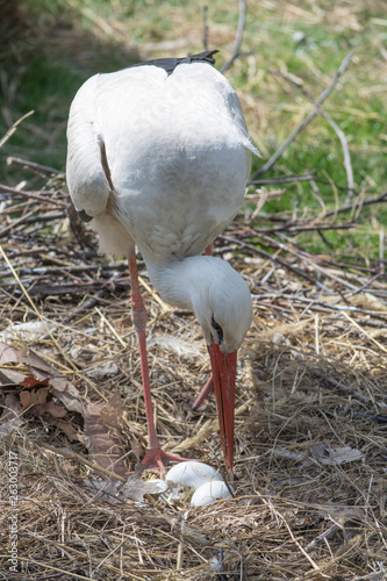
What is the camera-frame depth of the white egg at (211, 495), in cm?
661.7
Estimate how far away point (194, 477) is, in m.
6.93
